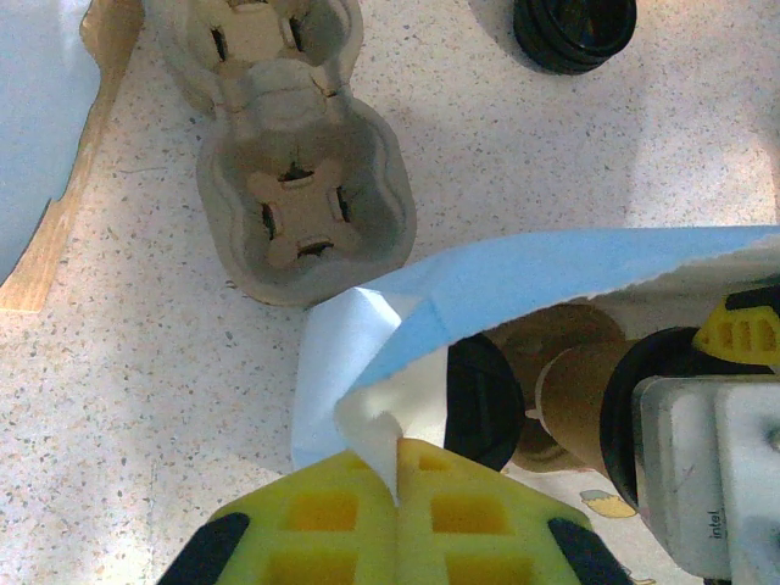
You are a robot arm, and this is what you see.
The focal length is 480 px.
- In the camera's view, which way, left or right, should the black lid located at (485,413) be pushed to move it toward the gripper?
- Left.
- Which half of the photo, left or right, would you crop off to get rid of the part of the wooden board located at (112,23)?
- Left.
